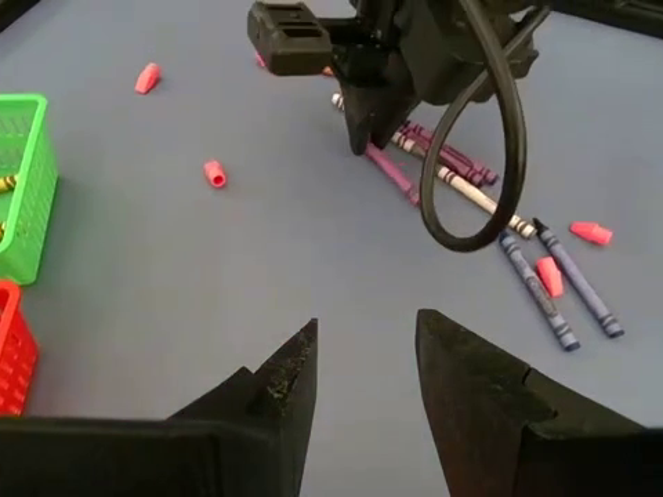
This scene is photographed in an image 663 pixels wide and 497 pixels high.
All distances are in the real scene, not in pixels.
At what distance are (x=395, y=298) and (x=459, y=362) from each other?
0.672ft

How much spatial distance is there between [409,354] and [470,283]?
0.066 meters

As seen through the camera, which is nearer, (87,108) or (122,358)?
(122,358)

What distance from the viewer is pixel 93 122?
12.99 inches

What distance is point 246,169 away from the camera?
32.2 centimetres

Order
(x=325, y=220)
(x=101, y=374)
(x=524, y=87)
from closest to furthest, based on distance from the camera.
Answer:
(x=101, y=374)
(x=325, y=220)
(x=524, y=87)

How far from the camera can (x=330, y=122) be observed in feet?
1.164

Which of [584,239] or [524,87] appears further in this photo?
[524,87]

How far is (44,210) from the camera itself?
0.887 ft

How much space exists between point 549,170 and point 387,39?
175mm

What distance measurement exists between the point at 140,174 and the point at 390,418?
0.231 metres

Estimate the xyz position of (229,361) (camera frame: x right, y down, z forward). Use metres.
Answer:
(-0.057, 0.064, 0.250)

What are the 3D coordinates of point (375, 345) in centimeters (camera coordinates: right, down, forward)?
(2.5, 5.7, 26.4)

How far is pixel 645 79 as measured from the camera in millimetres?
424

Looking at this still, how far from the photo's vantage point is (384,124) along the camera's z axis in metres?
0.317

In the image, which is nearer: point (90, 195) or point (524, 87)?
point (90, 195)

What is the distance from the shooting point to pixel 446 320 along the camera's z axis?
0.099m

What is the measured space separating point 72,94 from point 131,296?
188 millimetres

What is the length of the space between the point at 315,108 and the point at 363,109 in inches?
2.94

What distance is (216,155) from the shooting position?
1.070 feet

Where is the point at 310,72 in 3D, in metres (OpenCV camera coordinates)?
(-0.012, -0.096, 0.244)

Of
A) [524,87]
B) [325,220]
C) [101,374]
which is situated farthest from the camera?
[524,87]

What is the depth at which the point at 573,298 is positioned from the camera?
0.297 metres
